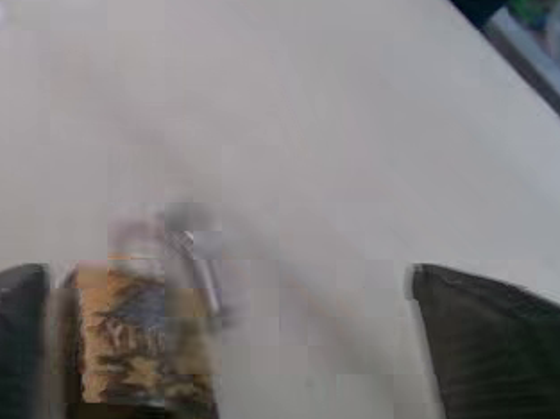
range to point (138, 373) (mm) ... 97
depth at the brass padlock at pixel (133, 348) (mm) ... 101
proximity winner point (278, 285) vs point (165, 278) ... point (165, 278)
